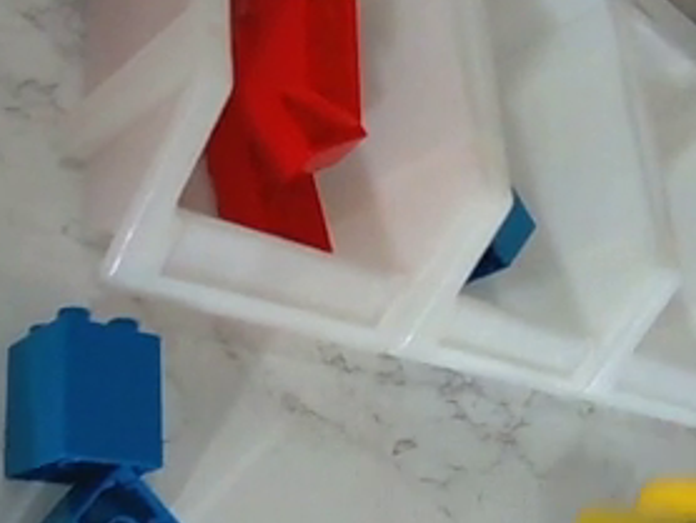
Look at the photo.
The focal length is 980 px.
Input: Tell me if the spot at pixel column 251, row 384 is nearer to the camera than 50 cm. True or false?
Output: true
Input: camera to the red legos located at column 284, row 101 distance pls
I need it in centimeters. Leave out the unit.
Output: 31.5
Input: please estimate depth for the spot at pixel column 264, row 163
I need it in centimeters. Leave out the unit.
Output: 33.4
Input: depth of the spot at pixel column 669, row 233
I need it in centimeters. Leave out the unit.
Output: 42.5
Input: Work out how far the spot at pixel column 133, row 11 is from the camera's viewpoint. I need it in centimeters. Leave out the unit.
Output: 30.3
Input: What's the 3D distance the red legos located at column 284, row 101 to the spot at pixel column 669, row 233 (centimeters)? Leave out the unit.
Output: 19.4
